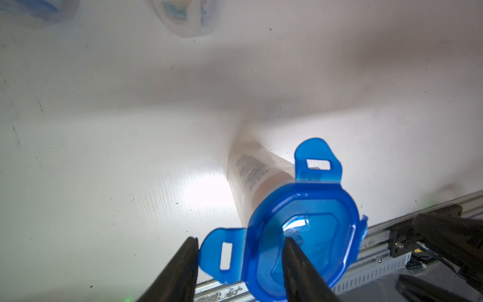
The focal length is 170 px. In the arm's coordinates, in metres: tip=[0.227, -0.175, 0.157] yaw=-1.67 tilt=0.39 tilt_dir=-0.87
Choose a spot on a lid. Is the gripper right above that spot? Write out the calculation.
Lid: pixel (309, 211)
Spot straight below the gripper: (240, 245)
Offset right in the picture ≈ 0.040 m
Offset up in the picture ≈ 0.017 m
Picture right, in the arm's axes = (cos(yaw), sin(yaw)) = (cos(-1.67), sin(-1.67)) = (-0.099, -0.995)
Picture up, in the arm's axes = (-sin(yaw), cos(yaw)) = (0.995, -0.099)
Move = offset right × picture right + offset up × picture up = 0.040 × (-0.099, -0.995) + 0.017 × (0.995, -0.099) = (0.013, -0.041) m
Goal = tip + move = (0.227, -0.175) + (0.013, -0.041) = (0.240, -0.216) m
Length of the move = √(0.013² + (-0.041)²) = 0.043 m
Lined up (within 0.02 m)? 0.043 ≥ 0.02, so no
